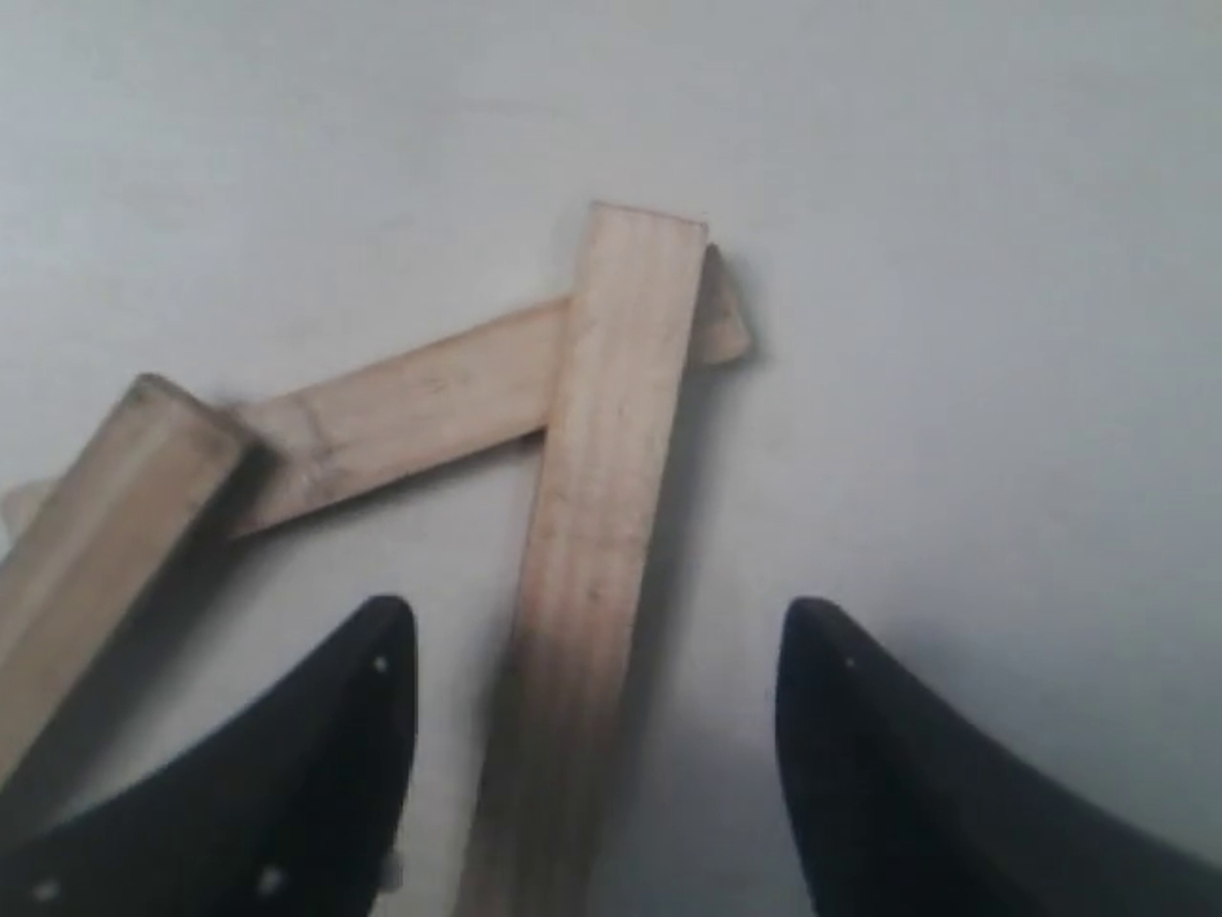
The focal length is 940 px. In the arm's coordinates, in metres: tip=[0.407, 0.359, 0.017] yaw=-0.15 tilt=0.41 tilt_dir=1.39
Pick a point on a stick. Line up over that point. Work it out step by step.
Stick: pixel (634, 300)
Where the gripper would land: (601, 654)
Error right in the picture ≈ 0.004 m
Error up in the picture ≈ 0.050 m
Picture right, in the arm's axes = (cos(yaw), sin(yaw)) = (cos(-0.15), sin(-0.15)) = (0.989, -0.149)
Picture up, in the arm's axes = (-sin(yaw), cos(yaw)) = (0.149, 0.989)
Move = error right × picture right + error up × picture up = 0.004 × (0.989, -0.149) + 0.050 × (0.149, 0.989) = (0.011, 0.049) m
New position = tip + move = (0.407, 0.359) + (0.011, 0.049) = (0.418, 0.408) m
Length of the move = √(0.011² + 0.049²) = 0.050 m
Lined up to begin with (within 0.02 m)? 0.050 ≥ 0.02, so no
